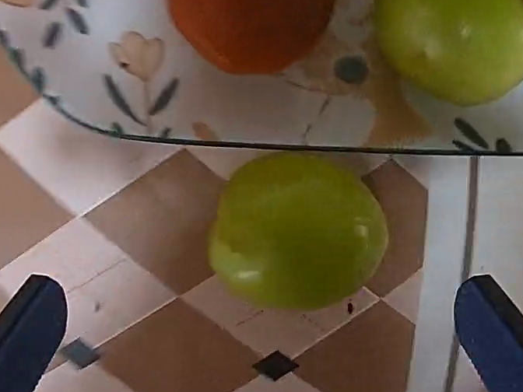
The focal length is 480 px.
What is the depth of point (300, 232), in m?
0.14
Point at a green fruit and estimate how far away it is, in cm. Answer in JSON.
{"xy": [300, 234], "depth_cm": 13.9}
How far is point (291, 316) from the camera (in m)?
0.19
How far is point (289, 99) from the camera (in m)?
0.18
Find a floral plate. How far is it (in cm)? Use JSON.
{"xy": [92, 37], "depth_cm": 17.3}
